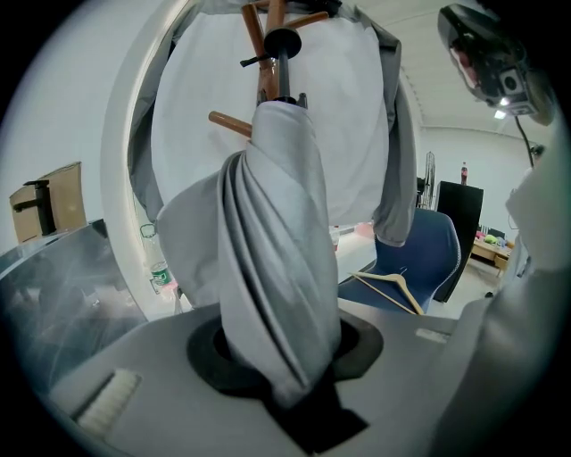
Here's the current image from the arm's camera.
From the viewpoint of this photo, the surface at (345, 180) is 0.191 m away.
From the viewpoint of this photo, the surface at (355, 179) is 0.187 m away.
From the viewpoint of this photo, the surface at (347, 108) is 0.155 m away.
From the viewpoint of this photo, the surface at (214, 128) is 0.163 m away.
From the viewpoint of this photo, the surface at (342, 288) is 0.585 m away.
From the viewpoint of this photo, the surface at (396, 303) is 0.424 m away.
